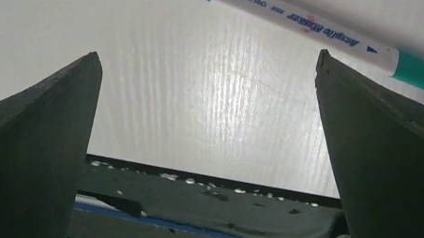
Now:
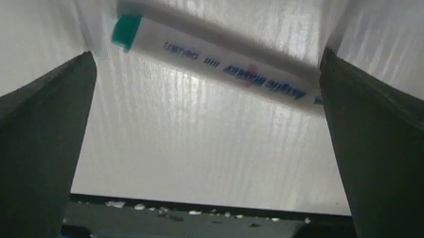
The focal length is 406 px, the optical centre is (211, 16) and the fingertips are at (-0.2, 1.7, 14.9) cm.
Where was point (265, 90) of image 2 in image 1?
[322, 36]
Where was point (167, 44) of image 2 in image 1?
out of view
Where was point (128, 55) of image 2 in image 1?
[208, 2]
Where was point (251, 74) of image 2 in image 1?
[311, 22]
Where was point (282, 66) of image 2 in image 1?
[336, 19]
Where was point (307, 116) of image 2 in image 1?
[359, 65]
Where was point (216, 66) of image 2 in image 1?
[281, 13]
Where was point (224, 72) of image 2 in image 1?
[288, 18]
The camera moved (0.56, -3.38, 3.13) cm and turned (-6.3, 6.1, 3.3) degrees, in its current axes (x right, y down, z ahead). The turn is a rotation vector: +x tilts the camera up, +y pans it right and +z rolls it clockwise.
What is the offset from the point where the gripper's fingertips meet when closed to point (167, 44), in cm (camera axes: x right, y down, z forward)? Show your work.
Match in image 1: out of view, so can't triangulate
Estimated depth ≈ 13.4 cm
Right of the camera = (x − centre x) × depth / focal length = (167 − 211) × 13.4 / 406 = -1.5 cm
Down from the camera = (y − centre y) × depth / focal length = (44 − 16) × 13.4 / 406 = 0.9 cm
From the fingertips = (right, down, depth) − fingertips = (-1.5, 0.9, 13.4) − (-0.2, 1.7, 14.9) = (-1.3, -0.8, -1.5) cm
Between the fingers? maybe
